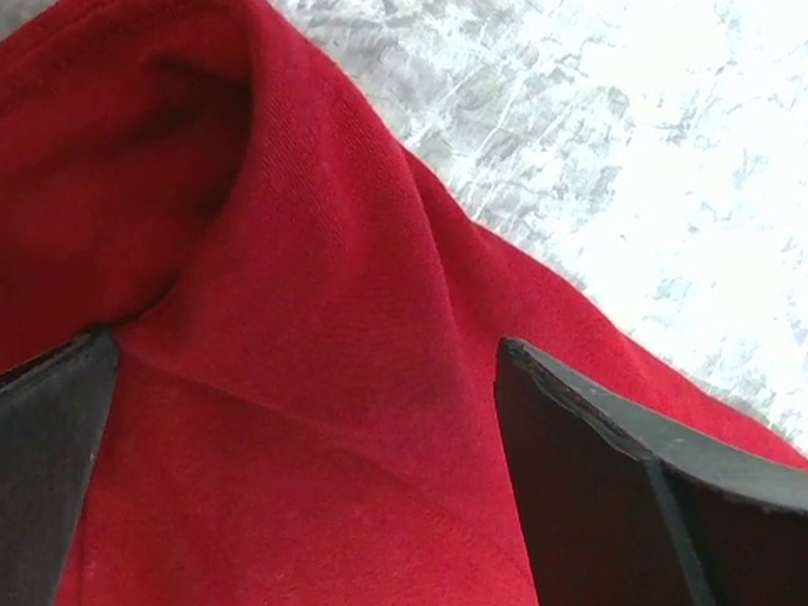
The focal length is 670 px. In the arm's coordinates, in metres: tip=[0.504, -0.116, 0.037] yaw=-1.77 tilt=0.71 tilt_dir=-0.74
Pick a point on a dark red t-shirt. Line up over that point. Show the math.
Dark red t-shirt: pixel (296, 417)
Where the gripper would land: (297, 345)
Error right in the picture ≈ 0.001 m
Error up in the picture ≈ -0.022 m
Picture right, in the arm's axes = (cos(yaw), sin(yaw)) = (cos(-1.77), sin(-1.77)) = (-0.198, -0.980)
Picture up, in the arm's axes = (-sin(yaw), cos(yaw)) = (0.980, -0.198)
Move = error right × picture right + error up × picture up = 0.001 × (-0.198, -0.980) + (-0.022) × (0.980, -0.198) = (-0.022, 0.003) m
Goal = tip + move = (0.504, -0.116) + (-0.022, 0.003) = (0.482, -0.113) m
Distance to move = √((-0.022)² + 0.003²) = 0.022 m
Already lined up (within 0.02 m)? 0.022 ≥ 0.02, so no
